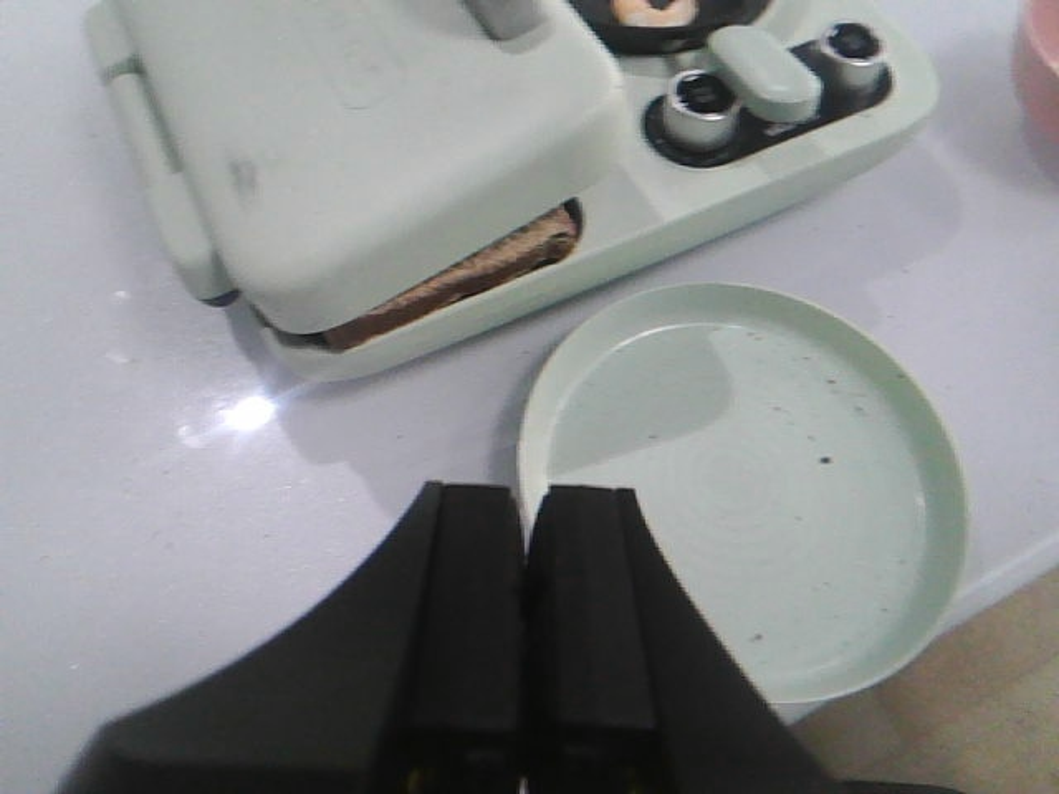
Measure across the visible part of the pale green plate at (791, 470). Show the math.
Physical span ≈ 18.6 cm
Edge pixels: (576, 330), (941, 615)
Span in the image = √((941 − 576)² + (615 − 330)²) = 463 px
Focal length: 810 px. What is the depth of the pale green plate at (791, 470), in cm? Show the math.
Depth = focal length × physical span / span in the image = 810 × 18.6 / 463 = 32.5 cm
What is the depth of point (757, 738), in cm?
6.9
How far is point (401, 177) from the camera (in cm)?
28.9
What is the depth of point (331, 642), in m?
0.076
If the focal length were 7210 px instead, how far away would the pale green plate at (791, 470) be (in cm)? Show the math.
Depth = focal length × physical span / span in the image = 7210 × 18.6 / 463 = 289.6 cm
